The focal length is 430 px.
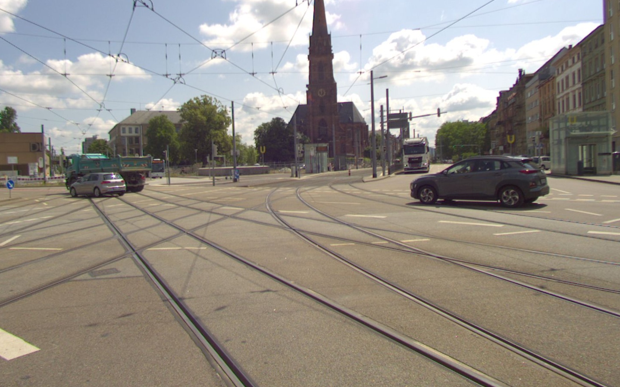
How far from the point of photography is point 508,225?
1059cm

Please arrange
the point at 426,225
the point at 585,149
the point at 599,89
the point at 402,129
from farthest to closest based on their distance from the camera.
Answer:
the point at 599,89 → the point at 402,129 → the point at 585,149 → the point at 426,225

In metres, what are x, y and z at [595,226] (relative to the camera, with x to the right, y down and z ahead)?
(6.34, 0.70, 10.24)

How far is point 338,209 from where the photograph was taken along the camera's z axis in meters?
16.3

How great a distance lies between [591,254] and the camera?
7042 mm

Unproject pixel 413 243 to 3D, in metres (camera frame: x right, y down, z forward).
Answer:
(1.97, 0.93, 8.55)

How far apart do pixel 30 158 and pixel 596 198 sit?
7022 centimetres

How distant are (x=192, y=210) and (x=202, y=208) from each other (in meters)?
1.21

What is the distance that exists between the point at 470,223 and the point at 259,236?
211 inches

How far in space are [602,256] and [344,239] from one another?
4.31 m

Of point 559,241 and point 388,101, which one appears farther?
point 388,101

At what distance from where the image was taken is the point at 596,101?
59.1 metres

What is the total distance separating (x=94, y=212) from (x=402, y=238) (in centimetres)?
1559

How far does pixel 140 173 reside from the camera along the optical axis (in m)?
28.1

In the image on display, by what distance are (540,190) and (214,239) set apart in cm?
952

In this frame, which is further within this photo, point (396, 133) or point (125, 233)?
point (396, 133)

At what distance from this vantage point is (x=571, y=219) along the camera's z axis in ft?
37.1

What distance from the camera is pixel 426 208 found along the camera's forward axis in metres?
15.5

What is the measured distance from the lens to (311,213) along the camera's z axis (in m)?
15.0

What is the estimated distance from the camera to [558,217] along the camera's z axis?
39.1 feet

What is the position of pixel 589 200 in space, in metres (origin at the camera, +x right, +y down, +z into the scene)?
(10.06, 0.22, 16.48)

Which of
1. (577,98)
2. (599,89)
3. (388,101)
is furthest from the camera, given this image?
(577,98)

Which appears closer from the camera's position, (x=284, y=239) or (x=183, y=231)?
(x=284, y=239)
